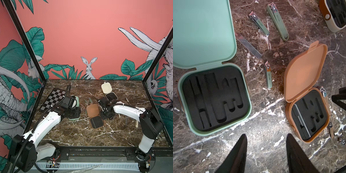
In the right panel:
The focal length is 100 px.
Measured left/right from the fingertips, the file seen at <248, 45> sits 3.7 cm to the left.
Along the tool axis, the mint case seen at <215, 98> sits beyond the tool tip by 8.7 cm.
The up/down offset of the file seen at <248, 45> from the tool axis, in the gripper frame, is 6.3 cm up.
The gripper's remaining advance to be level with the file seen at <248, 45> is 16.5 cm.
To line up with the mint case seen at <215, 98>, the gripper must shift left.
